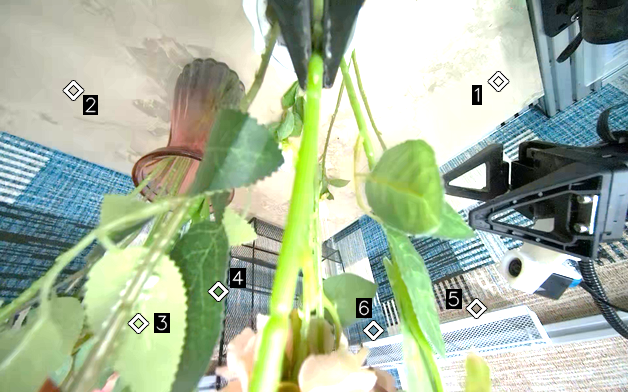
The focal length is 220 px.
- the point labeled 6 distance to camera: 66.0 centimetres.
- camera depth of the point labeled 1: 43.9 centimetres.
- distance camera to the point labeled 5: 50.7 centimetres.
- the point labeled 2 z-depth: 35.4 centimetres.
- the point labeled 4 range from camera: 8.0 centimetres.
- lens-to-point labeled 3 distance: 7.1 centimetres.
